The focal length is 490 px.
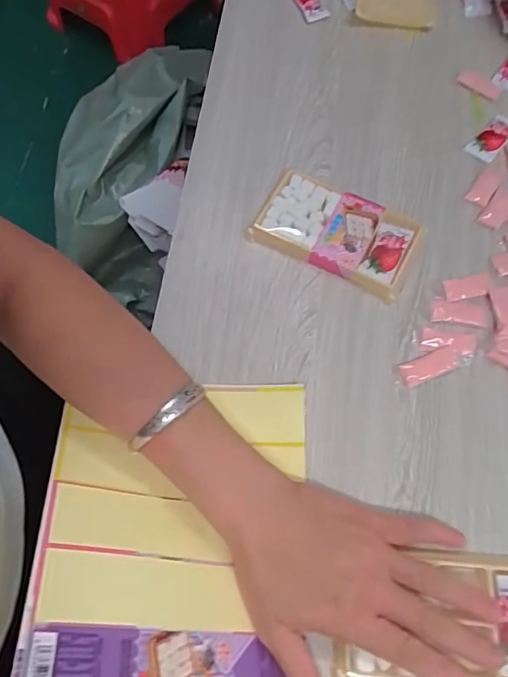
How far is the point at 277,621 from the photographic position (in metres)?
0.291

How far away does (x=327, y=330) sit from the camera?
0.393 metres

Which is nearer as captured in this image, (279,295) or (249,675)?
(249,675)

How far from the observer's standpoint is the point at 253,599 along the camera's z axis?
0.295 meters

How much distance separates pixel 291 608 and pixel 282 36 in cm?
55.5

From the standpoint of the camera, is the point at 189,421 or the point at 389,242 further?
the point at 389,242

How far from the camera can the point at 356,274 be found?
0.403 m

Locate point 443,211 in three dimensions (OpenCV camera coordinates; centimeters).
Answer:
(17.1, -11.4, 44.0)

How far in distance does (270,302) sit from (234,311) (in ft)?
0.102

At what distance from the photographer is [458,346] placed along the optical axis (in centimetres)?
38.5

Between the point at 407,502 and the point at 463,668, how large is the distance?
0.322 ft

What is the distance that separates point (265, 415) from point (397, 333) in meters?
0.126

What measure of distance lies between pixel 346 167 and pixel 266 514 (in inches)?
12.73

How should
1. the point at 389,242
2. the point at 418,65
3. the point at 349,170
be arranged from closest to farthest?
the point at 389,242
the point at 349,170
the point at 418,65

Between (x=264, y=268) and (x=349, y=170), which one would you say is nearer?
(x=264, y=268)

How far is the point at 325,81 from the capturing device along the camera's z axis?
0.504 metres

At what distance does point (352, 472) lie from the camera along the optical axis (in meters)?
0.351

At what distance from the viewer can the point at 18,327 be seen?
0.914 ft

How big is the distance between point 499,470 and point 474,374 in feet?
0.235

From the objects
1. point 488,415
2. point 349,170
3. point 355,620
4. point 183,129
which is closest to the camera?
point 355,620

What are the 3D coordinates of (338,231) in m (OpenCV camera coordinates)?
(0.071, -0.090, 0.410)

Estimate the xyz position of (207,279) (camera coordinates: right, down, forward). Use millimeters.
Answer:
(-39, -50, 417)

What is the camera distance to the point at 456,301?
1.311 feet
